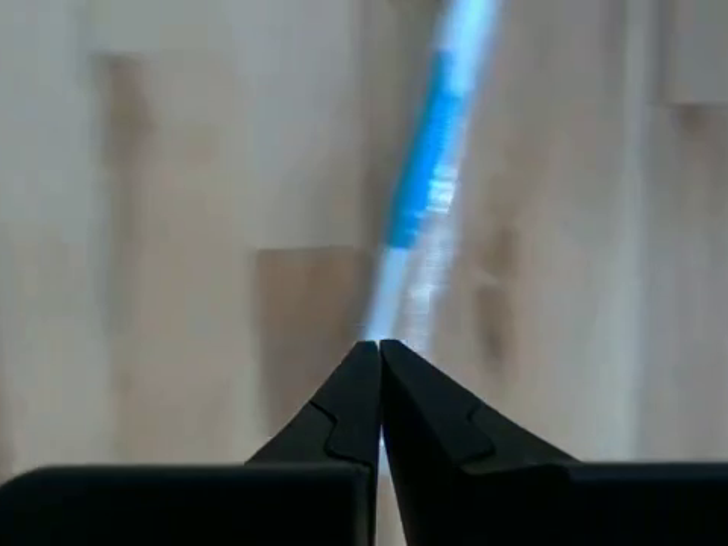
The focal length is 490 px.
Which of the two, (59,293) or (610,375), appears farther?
(610,375)

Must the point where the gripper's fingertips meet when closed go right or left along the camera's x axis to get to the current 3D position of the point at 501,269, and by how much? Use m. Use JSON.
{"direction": "right", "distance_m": 0.041}

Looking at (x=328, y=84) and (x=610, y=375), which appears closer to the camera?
(x=328, y=84)

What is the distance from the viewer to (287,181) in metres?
0.158

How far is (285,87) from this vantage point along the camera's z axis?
15.4 cm

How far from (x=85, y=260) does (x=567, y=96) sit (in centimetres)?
16.6

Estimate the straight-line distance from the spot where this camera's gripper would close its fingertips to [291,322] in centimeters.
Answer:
6.2

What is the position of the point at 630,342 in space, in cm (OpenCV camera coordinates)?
(9.3, 2.4, 17.7)

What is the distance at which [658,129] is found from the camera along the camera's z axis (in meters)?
0.168

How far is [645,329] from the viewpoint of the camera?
17.7 centimetres

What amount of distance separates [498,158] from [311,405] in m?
0.119

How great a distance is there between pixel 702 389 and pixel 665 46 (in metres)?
0.120

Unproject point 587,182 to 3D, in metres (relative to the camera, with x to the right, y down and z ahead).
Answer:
(0.074, -0.030, 0.168)

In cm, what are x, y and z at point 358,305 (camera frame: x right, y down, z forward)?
(-0.2, 1.1, 16.5)

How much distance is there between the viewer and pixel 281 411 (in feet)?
0.550

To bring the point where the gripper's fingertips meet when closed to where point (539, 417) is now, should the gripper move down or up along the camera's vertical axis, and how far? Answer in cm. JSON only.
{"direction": "down", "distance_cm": 3.3}

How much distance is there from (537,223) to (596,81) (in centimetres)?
5.0

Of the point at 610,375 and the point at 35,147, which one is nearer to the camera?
the point at 35,147

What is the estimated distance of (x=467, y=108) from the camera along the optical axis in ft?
0.527

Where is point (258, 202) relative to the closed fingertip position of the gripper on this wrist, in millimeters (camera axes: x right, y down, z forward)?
(-39, -41, 48)

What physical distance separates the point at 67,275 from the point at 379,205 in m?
0.104

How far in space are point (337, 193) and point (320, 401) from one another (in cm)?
9.7

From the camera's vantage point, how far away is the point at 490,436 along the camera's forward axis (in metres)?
0.065

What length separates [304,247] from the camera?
0.528 ft

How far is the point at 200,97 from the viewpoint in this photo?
15.1cm
